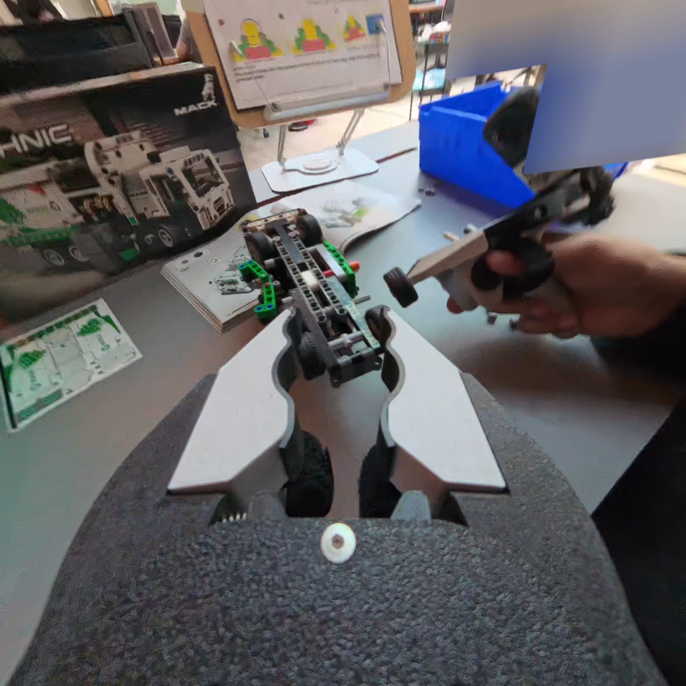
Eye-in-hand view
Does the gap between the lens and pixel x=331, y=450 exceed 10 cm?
yes
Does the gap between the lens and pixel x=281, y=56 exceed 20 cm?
yes
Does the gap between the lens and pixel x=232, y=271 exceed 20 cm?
yes
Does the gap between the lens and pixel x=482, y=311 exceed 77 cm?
no
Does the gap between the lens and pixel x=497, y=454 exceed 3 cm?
yes
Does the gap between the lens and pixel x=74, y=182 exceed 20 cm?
yes
